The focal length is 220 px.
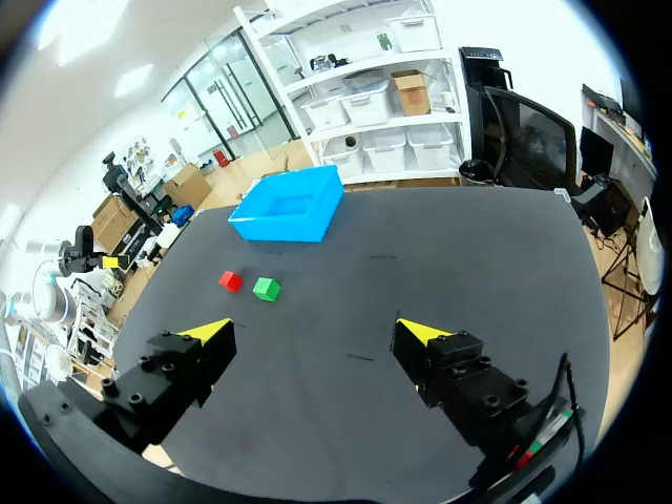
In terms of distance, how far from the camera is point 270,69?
3.636ft

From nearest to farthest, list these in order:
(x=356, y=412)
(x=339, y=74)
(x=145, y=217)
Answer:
(x=356, y=412)
(x=339, y=74)
(x=145, y=217)

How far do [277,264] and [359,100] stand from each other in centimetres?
114.1

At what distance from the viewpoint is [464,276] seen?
0.262 m

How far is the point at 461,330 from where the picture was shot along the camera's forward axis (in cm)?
21.8

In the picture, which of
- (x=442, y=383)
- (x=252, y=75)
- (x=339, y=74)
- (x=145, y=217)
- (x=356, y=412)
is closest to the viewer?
(x=442, y=383)

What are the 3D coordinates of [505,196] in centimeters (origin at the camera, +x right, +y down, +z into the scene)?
(34.4, -9.3, 31.0)

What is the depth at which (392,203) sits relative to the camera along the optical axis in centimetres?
41.7

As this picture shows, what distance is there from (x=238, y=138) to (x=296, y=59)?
283.0cm

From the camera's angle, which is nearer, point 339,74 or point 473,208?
point 473,208

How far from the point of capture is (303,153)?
2739mm

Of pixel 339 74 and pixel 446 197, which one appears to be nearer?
pixel 446 197

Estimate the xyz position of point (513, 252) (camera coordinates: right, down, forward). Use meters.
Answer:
(0.285, 0.010, 0.243)

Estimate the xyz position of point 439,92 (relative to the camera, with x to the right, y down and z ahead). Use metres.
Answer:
(0.770, -1.021, 1.072)

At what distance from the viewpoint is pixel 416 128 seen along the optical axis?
133.4cm

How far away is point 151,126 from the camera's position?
316.3cm

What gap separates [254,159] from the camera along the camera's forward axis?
3403 mm

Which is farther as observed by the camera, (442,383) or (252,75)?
(252,75)

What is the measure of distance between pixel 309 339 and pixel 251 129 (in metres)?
3.953

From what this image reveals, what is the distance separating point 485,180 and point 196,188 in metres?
3.608

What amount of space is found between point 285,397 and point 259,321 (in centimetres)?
13.8

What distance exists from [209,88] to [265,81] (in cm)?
117.8

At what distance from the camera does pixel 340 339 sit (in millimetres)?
277
